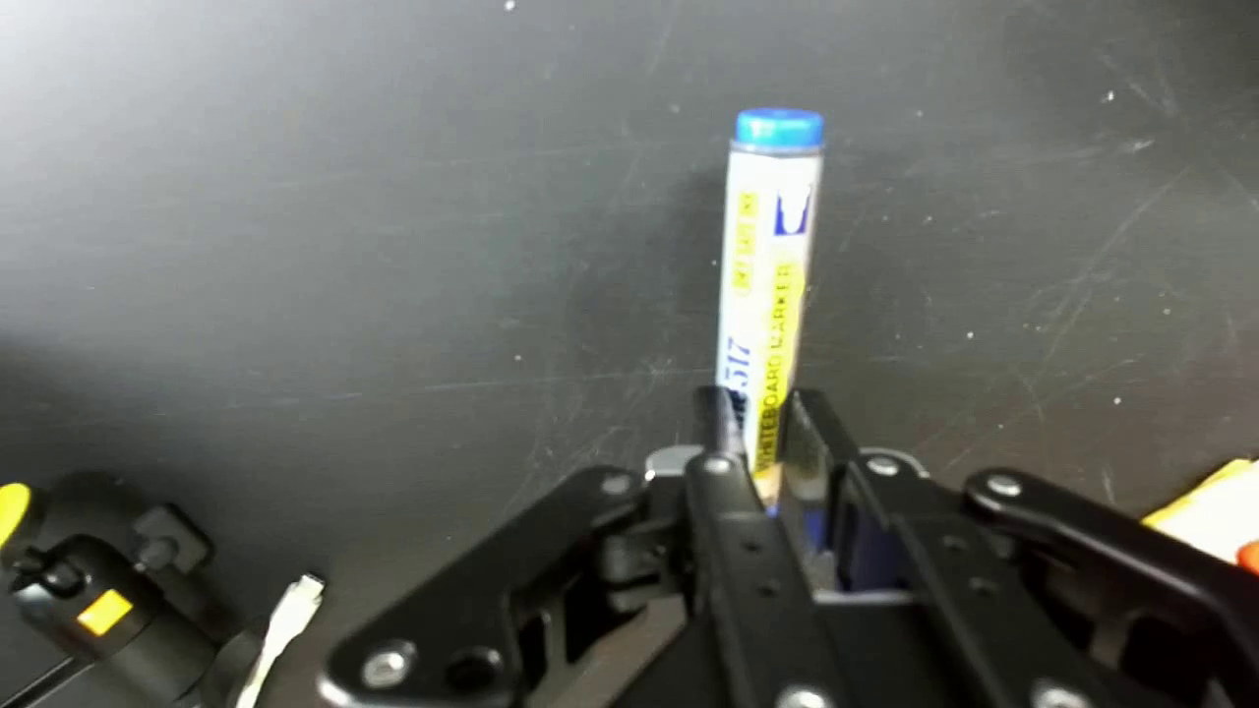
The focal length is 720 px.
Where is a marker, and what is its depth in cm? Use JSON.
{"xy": [775, 146], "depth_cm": 14.1}
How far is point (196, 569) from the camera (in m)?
0.25
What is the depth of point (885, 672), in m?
0.08
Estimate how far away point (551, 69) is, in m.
0.18
